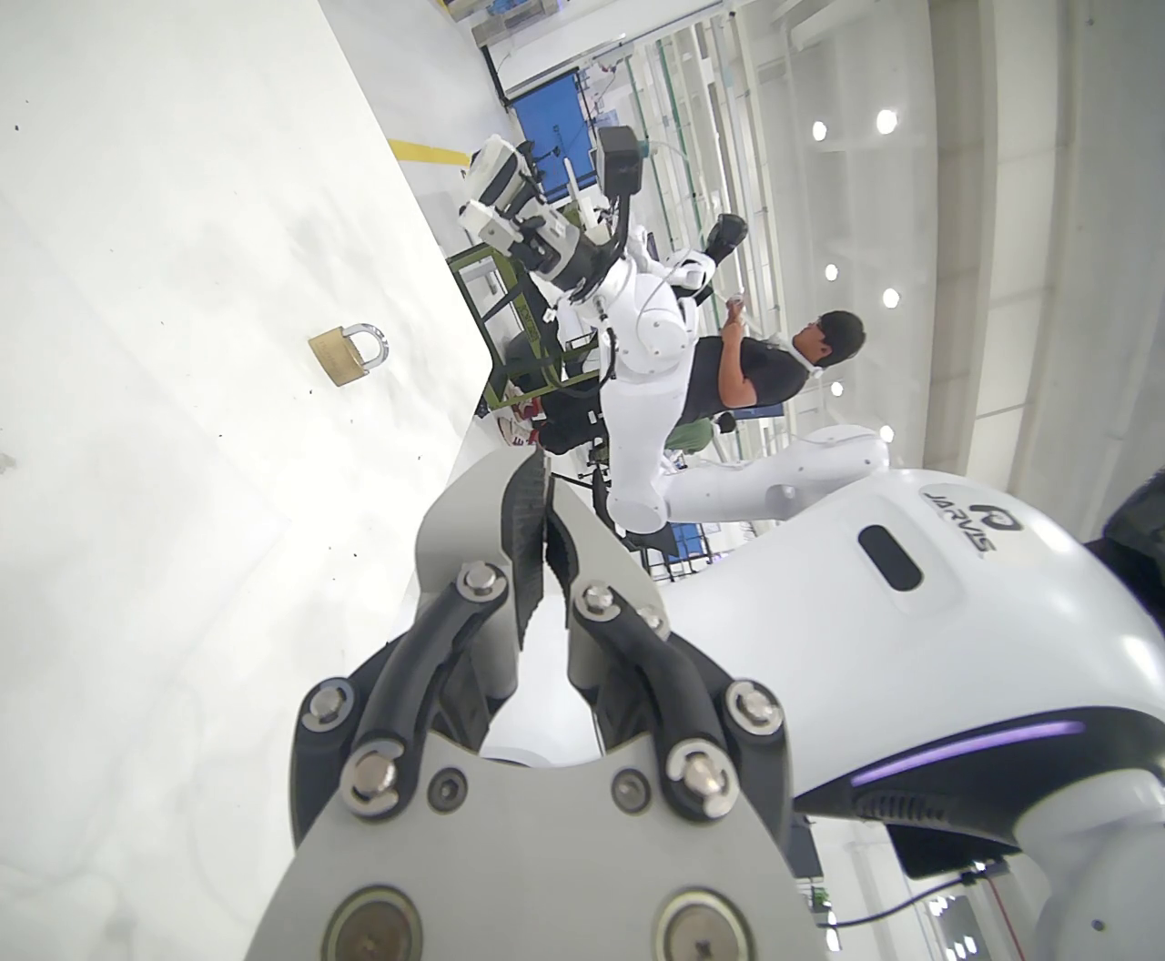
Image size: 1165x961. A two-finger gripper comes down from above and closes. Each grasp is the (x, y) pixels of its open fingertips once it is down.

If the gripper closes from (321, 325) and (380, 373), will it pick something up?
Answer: Yes

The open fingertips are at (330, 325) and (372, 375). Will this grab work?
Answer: Yes

